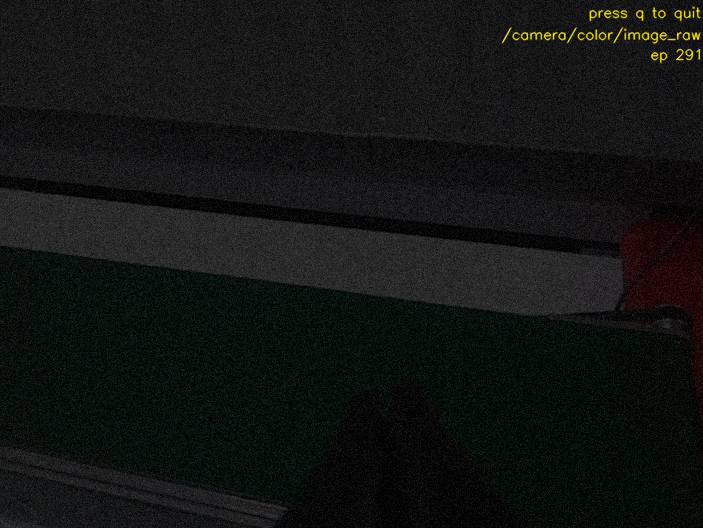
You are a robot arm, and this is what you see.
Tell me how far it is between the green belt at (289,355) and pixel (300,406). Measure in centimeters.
3.9

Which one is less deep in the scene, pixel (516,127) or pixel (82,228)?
pixel (516,127)

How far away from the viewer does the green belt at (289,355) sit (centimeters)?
38.9

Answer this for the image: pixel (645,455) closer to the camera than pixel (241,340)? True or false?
true

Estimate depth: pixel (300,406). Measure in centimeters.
35.8

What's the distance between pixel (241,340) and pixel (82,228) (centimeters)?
31.3

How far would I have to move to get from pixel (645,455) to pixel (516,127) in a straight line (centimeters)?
29.0

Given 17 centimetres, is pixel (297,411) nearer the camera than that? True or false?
false

